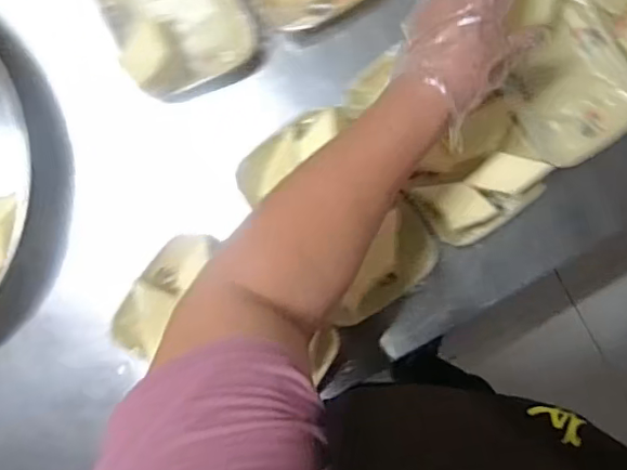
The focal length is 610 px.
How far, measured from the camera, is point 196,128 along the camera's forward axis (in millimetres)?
690

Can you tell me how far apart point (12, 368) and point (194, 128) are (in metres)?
0.29

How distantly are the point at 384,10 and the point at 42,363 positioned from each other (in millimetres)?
473

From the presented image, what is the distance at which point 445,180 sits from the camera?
53.9 centimetres

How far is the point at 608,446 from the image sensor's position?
0.36 metres

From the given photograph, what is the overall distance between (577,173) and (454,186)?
12.4 centimetres

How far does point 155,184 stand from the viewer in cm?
68.5

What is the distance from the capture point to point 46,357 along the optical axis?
627 mm

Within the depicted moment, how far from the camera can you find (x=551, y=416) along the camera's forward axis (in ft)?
1.28

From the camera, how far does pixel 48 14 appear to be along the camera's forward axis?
2.138 ft

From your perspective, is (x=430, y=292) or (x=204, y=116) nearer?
(x=430, y=292)

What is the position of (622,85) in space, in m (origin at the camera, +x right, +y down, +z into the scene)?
(0.296, -0.144, 0.539)

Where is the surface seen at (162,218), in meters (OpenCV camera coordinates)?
(-0.154, -0.020, 0.677)

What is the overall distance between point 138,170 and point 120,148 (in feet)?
0.10

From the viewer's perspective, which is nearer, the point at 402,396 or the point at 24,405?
the point at 402,396

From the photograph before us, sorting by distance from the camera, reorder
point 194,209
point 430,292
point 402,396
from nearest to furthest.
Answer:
point 402,396, point 430,292, point 194,209

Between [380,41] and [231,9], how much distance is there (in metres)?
0.15

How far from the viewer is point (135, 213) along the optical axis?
0.67 meters

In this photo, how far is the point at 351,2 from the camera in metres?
0.56

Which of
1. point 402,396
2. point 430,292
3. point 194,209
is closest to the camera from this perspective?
point 402,396

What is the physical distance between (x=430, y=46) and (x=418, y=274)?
0.23 meters

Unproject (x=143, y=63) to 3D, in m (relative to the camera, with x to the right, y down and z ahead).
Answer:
(-0.145, -0.153, 0.557)
